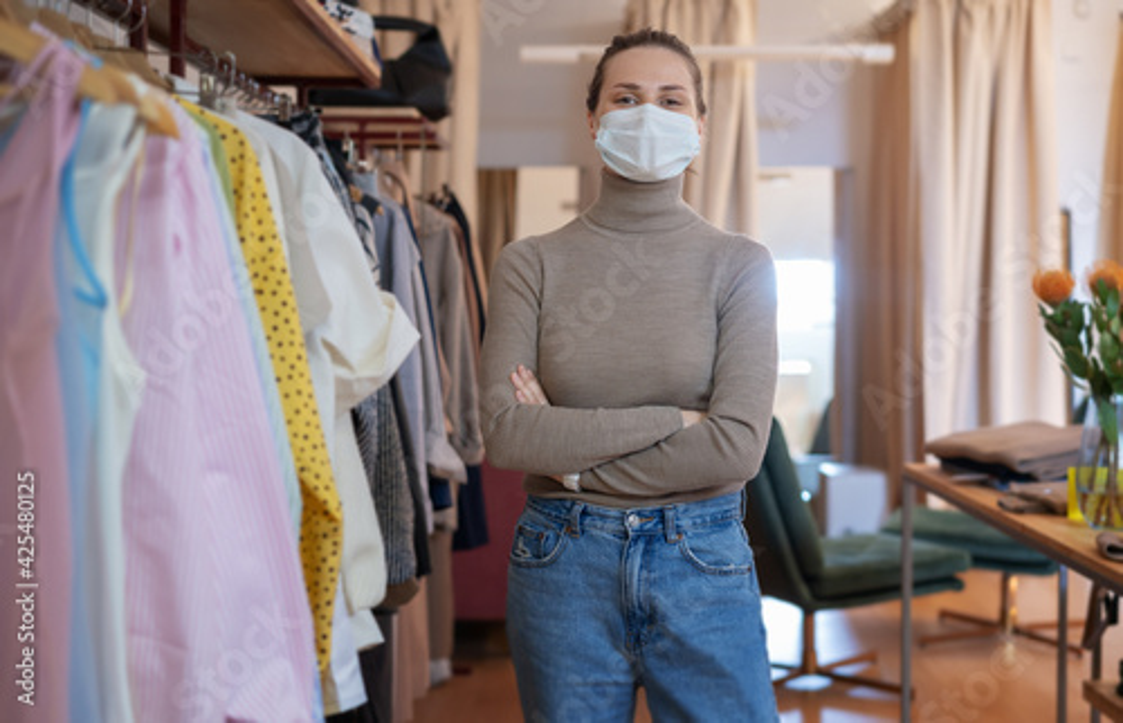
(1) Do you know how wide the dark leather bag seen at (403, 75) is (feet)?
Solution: 1.0
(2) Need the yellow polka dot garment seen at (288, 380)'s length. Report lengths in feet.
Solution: 2.2
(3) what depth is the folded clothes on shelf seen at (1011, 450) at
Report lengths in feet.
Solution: 10.1
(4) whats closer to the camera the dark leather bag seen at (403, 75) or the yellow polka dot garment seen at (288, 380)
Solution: yellow polka dot garment
